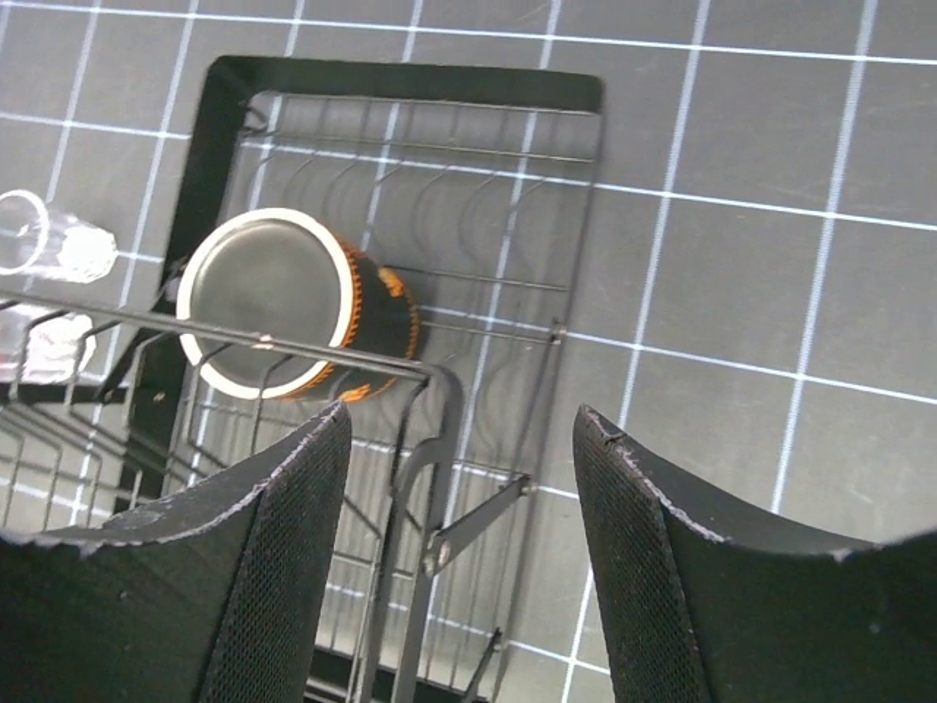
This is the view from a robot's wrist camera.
the cup at (x=47, y=242) distance (gripper tips):
426 mm
the rack at (x=454, y=172) horizontal offset from tool tip:
11 mm to the left
gripper advance to level with the rack at (x=454, y=172):
296 mm
